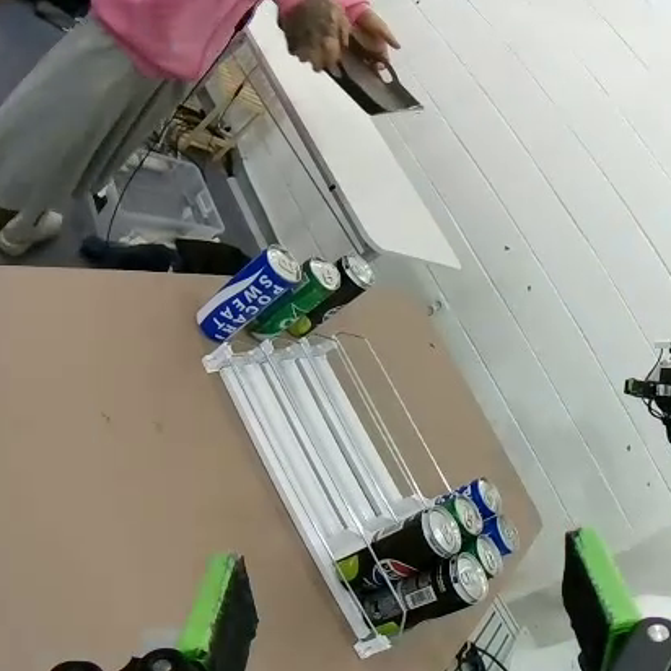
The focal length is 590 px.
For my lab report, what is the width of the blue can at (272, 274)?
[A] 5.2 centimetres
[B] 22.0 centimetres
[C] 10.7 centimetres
[A]
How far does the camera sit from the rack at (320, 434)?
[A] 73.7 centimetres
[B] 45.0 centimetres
[A]
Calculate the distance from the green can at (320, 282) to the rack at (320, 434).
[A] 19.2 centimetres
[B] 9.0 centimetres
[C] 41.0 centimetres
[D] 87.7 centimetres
[A]
